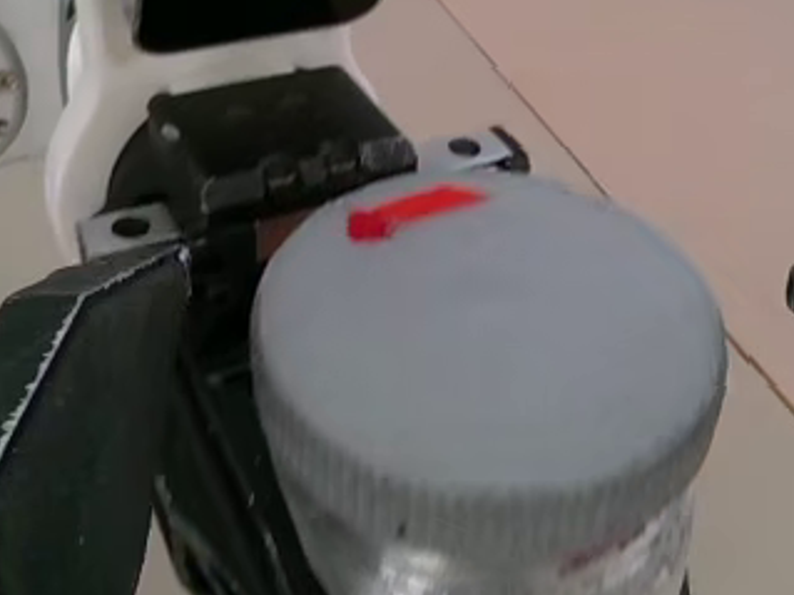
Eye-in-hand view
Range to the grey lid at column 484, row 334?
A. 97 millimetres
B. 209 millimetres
A. 97 millimetres
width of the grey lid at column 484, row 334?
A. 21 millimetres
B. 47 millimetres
B. 47 millimetres
